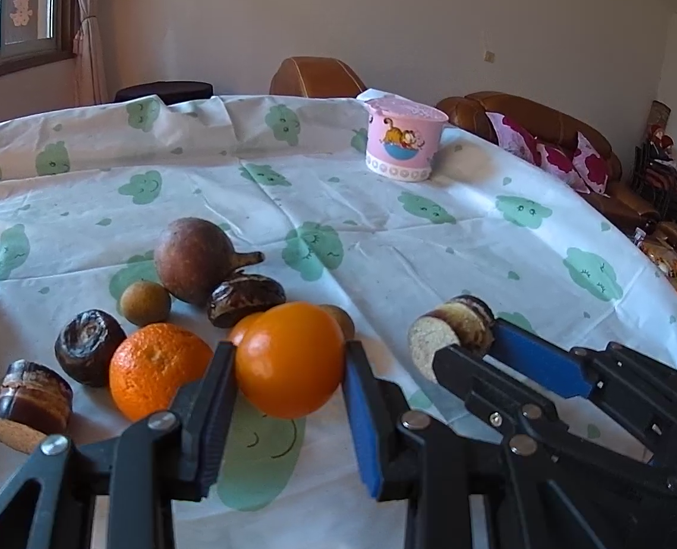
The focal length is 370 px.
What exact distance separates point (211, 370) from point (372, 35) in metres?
2.60

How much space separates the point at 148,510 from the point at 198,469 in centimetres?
1.8

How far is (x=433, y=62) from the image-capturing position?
225.4 centimetres

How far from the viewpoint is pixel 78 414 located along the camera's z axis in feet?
0.40

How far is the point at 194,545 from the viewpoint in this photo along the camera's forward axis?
0.307 ft

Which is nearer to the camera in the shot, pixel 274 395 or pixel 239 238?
pixel 274 395

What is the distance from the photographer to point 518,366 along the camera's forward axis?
14.4 centimetres

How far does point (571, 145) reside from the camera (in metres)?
2.41

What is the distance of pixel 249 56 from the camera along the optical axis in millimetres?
2034

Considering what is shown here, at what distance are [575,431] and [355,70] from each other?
2.54m

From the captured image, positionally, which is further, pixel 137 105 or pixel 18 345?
pixel 137 105

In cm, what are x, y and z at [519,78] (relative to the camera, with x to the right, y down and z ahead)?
(154.3, -156.0, 240.3)

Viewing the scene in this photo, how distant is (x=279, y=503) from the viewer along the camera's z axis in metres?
0.12

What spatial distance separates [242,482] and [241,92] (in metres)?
2.51

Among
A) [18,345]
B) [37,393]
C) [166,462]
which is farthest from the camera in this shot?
[18,345]

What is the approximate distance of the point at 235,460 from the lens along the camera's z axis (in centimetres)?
12.6

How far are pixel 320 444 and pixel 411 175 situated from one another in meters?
0.34

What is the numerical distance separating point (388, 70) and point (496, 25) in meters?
1.01

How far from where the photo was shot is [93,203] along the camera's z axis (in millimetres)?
265

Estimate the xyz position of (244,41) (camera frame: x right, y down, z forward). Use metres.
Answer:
(-0.569, -1.529, 1.962)

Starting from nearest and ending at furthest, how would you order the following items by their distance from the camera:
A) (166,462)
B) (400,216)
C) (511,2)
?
(166,462)
(400,216)
(511,2)

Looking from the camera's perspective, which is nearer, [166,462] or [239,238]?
[166,462]

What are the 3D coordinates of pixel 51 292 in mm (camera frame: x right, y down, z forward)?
(-175, 13, 172)
